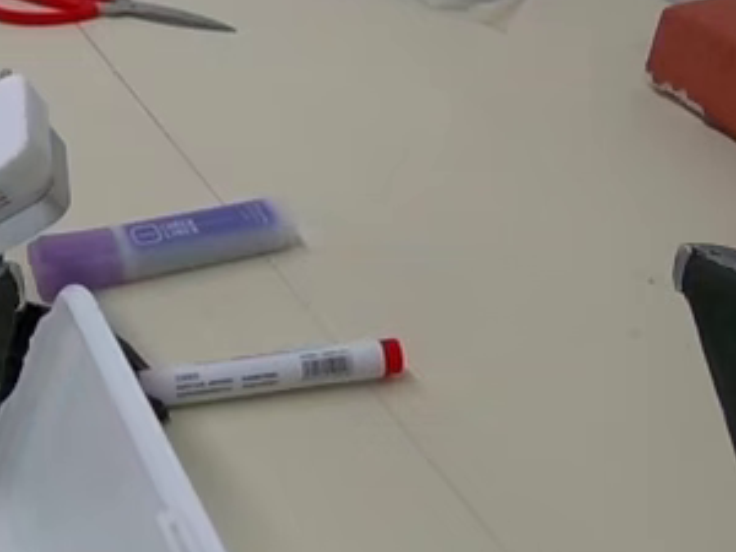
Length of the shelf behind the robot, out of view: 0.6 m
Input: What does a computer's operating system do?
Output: It manages the computer's hardware and lets other programs run on it.
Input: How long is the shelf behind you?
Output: The shelf behind me is 0.6 m long.
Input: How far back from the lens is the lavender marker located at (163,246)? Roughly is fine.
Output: 409 mm
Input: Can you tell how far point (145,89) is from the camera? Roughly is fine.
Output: 536 mm
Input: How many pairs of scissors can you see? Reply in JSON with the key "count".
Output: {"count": 1}
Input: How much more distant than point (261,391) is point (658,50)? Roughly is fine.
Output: 218 mm
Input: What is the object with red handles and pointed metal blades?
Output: A pair of scissors
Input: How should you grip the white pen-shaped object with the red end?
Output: Close your fingers gently across the middle of its barrel so that it doesn't roll or slip.
